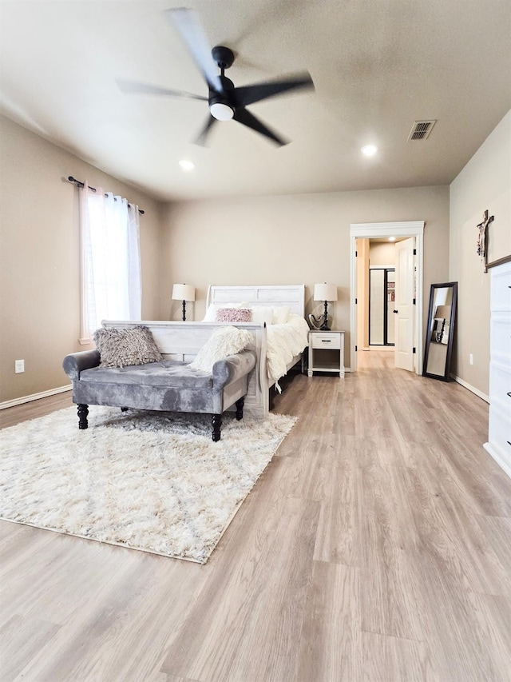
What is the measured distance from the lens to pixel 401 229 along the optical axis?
17.0 feet

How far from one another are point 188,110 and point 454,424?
3.49 metres

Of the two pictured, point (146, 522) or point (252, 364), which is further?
point (252, 364)

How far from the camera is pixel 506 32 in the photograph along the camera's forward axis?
7.40 ft

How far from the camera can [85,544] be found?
137 cm

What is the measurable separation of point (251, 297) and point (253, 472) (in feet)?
12.9

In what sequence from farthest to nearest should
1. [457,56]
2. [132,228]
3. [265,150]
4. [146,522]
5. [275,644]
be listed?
[132,228], [265,150], [457,56], [146,522], [275,644]

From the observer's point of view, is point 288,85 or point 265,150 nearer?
point 288,85

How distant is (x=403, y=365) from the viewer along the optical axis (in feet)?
18.4

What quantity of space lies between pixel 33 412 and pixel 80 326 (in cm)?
138

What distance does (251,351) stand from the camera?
296 cm

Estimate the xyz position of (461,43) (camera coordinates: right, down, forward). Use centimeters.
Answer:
(136, -197, 236)

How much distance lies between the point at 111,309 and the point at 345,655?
4.64 metres

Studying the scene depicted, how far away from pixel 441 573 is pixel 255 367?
1.96m

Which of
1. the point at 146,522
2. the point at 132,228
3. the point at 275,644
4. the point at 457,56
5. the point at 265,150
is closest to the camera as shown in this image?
the point at 275,644

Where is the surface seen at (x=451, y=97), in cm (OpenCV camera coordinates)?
(163, -202, 297)

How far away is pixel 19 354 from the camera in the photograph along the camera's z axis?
3523 mm

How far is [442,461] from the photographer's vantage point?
6.91 ft

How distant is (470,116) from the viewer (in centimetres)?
325

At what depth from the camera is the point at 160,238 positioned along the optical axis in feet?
20.1

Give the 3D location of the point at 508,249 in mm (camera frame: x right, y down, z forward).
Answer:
(2224, -808, 3137)

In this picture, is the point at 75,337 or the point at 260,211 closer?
the point at 75,337

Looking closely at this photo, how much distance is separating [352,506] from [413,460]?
0.72 m
